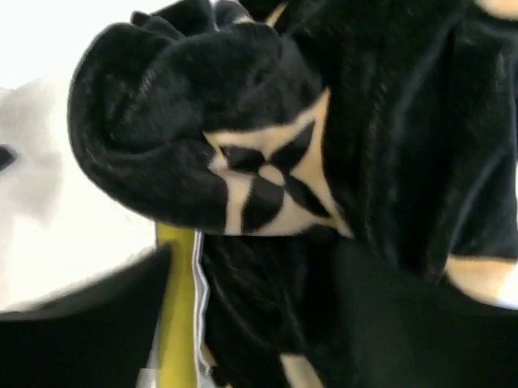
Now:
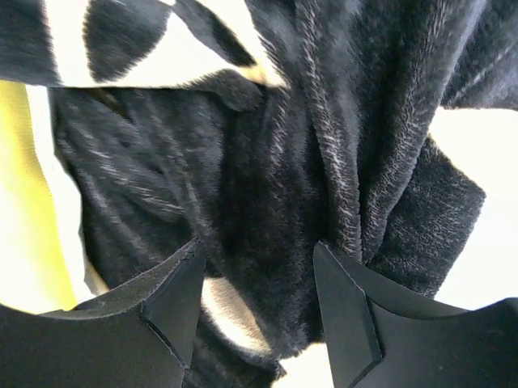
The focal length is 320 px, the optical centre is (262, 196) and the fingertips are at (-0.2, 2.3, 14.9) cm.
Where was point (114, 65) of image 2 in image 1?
[254, 226]
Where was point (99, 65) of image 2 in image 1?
[246, 226]
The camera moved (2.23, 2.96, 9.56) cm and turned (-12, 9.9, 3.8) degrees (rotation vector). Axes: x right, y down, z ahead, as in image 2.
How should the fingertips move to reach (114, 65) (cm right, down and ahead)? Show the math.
Match in image 1: (254, 226)
Lens distortion: small
Without the rotation = (254, 226) rotated by (12, -9.9, -3.8) degrees = (197, 161)
Disparity in y = 161 - 65 = 96 px
Pixels from centre = 161 - 196 = -35 px
Depth = (focal length × move down - pixels from centre × move ahead) / disparity = (320 × 2.96 - (-35) × 9.56) / 96 = (947.2 - (-334.6)) / 96 = 1281.8 / 96 = 13.4 cm
Right of the camera = (x - centre x) × depth / focal length = (114 - 262) × 13.4 / 320 = -6.2 cm
Down from the camera = (y - centre y) × depth / focal length = (65 - 196) × 13.4 / 320 = -5.5 cm
From the fingertips = (right, down, depth) - fingertips = (-6.2, -5.5, 13.4) - (-0.2, 2.3, 14.9) = (-6.0, -7.8, -1.5) cm
Would closing now pinch that exact spot? no
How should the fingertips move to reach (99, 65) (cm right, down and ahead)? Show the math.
Match in image 1: (246, 226)
Lens distortion: small
Without the rotation = (246, 226) rotated by (12, -9.9, -3.8) degrees = (189, 161)
Disparity in y = 161 - 65 = 96 px
Pixels from centre = 161 - 196 = -35 px
Depth = (focal length × move down - pixels from centre × move ahead) / disparity = (320 × 2.96 - (-35) × 9.56) / 96 = (947.2 - (-334.6)) / 96 = 1281.8 / 96 = 13.4 cm
Right of the camera = (x - centre x) × depth / focal length = (99 - 262) × 13.4 / 320 = -6.8 cm
Down from the camera = (y - centre y) × depth / focal length = (65 - 196) × 13.4 / 320 = -5.5 cm
From the fingertips = (right, down, depth) - fingertips = (-6.8, -5.5, 13.4) - (-0.2, 2.3, 14.9) = (-6.6, -7.8, -1.5) cm
Would closing now pinch that exact spot? no
